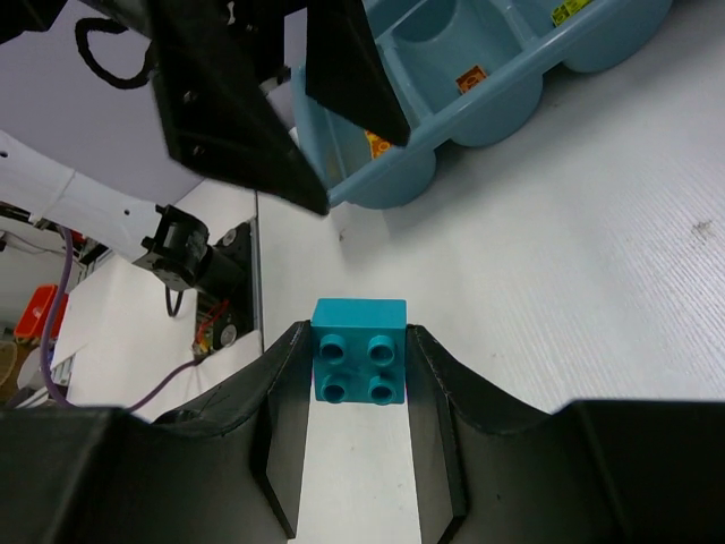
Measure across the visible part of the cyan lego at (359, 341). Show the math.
Real size ≈ 3.5 cm
Edge pixels: (359, 299), (359, 401)
Size in the image = 401 - 299 = 102 px
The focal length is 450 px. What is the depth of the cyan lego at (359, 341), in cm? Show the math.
Distance = focal length * real size / size in the image = 450 * 3.5 / 102 = 15.4 cm
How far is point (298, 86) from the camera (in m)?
0.594
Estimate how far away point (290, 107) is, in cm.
75.0
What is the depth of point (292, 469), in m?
0.104
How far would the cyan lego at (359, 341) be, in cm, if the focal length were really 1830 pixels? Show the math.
Distance = focal length * real size / size in the image = 1830 * 3.5 / 102 = 62.8 cm
